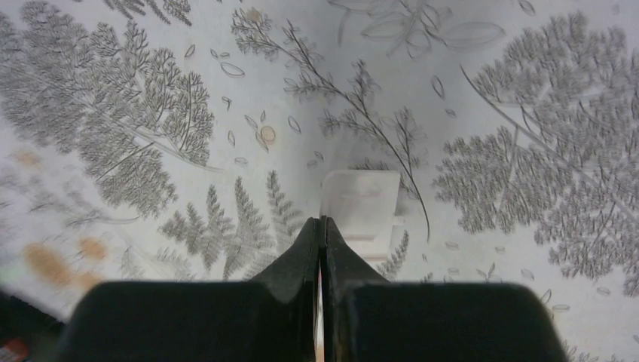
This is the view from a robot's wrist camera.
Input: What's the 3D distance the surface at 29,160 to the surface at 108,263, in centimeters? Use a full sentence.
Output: As the crow flies, the surface at 29,160 to the surface at 108,263 is 8.0 cm.
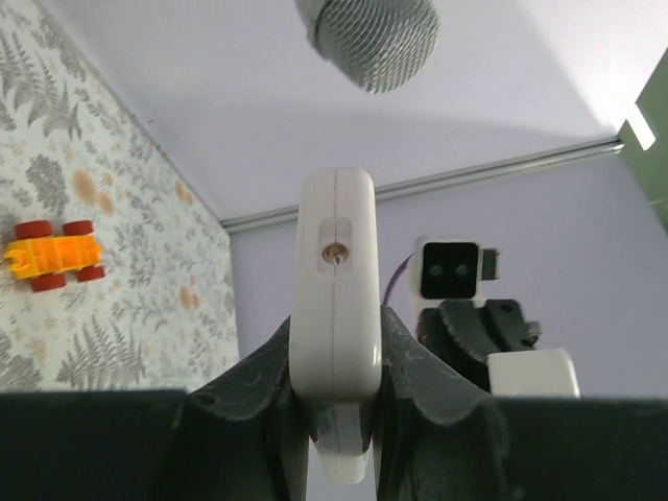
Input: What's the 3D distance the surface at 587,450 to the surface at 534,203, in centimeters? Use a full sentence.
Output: As the crow flies, the surface at 587,450 to the surface at 534,203 is 106.4 cm.
